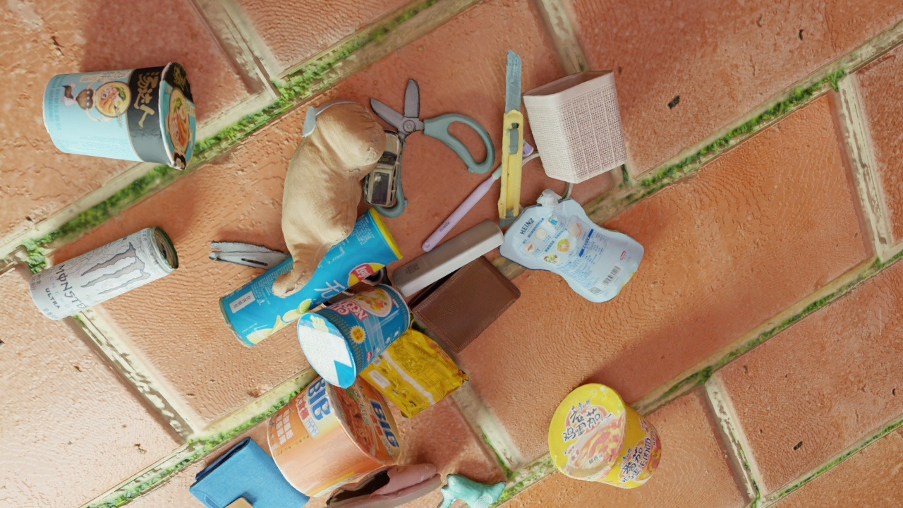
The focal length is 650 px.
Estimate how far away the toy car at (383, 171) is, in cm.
75.9
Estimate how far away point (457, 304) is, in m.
0.847
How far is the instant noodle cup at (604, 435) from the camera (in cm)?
93.8
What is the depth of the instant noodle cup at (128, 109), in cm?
66.5
